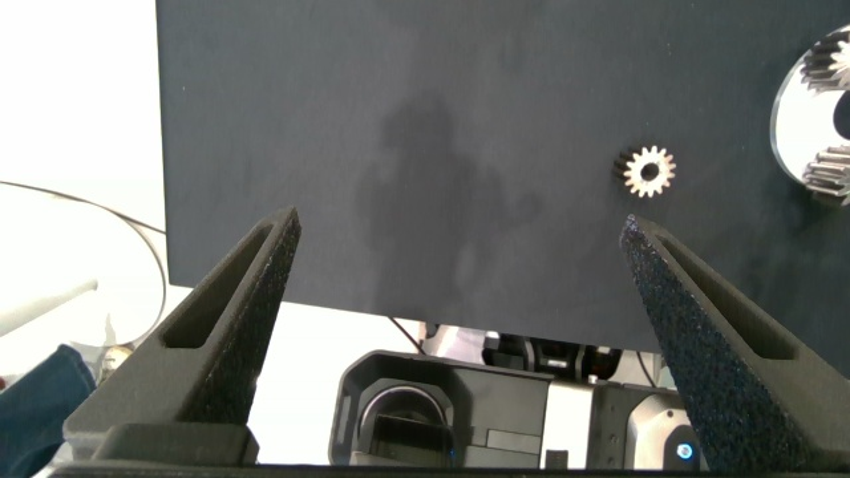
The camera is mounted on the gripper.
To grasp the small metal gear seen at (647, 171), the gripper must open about 4.4 cm.
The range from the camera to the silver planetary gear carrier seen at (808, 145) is 35.7 cm.
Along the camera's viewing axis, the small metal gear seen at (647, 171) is 36.1 cm out.
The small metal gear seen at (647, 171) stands 2.5 cm high.
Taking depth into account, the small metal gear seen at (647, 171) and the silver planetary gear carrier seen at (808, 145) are 13.5 cm apart.
